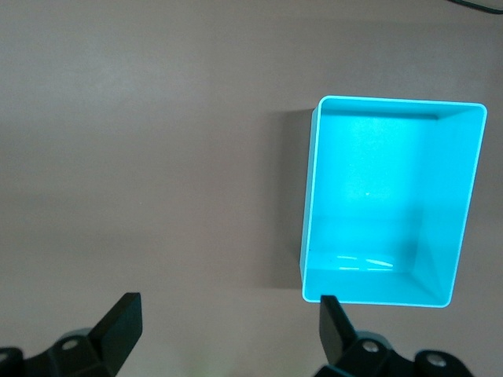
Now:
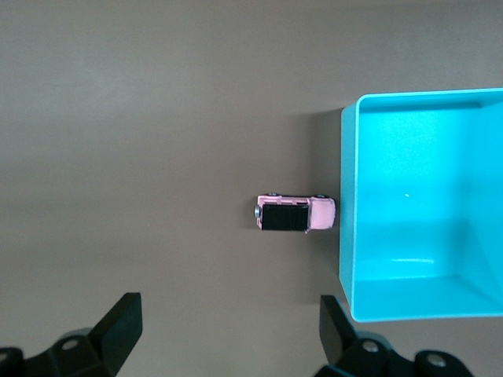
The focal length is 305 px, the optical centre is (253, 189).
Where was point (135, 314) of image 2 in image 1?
on the gripper
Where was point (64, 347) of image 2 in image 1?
on the gripper
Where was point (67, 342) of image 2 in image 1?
on the gripper
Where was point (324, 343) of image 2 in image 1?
on the gripper
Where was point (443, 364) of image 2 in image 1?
on the gripper
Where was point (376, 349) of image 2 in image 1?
on the gripper
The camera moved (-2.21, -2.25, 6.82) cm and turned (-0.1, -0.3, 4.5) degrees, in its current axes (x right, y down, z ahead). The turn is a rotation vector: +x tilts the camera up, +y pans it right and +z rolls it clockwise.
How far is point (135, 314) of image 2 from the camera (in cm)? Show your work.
Same point in image 1: it moves with the camera, so can't triangulate
Depth by eye ≈ 14.3 cm
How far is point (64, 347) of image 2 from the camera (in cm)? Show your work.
Same point in image 1: it moves with the camera, so can't triangulate
Depth by eye ≈ 10.3 cm
